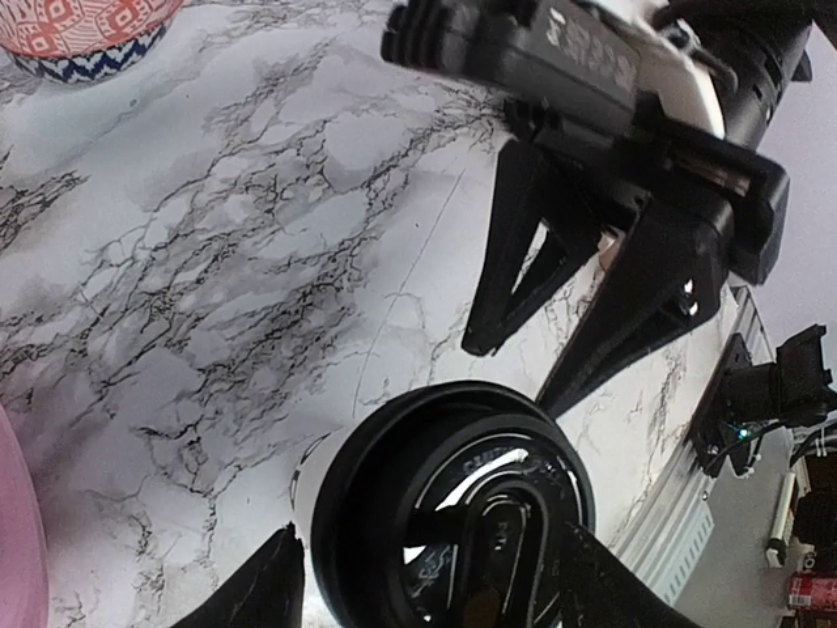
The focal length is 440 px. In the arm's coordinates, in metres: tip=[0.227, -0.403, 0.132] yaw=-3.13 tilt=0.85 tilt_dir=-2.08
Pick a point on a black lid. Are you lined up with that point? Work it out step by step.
Black lid: pixel (450, 505)
Where the gripper would land, going straight down: (429, 551)
Offset right in the image ~ 0.005 m
Offset up in the image ~ 0.011 m
Image right, in the arm's axes = (cos(yaw), sin(yaw)) = (cos(-3.13), sin(-3.13)) = (-1.000, -0.012)
Image up, in the arm's axes = (-sin(yaw), cos(yaw)) = (0.012, -1.000)
Move = offset right * image right + offset up * image up = 0.005 * (-1.000, -0.012) + 0.011 * (0.012, -1.000) = (-0.005, -0.011) m
New position = tip + move = (0.227, -0.403) + (-0.005, -0.011) = (0.222, -0.414) m
Length of the move = sqrt((-0.005)**2 + (-0.011)**2) = 0.012 m
Lined up (within 0.02 m)? 0.012 < 0.02, so yes
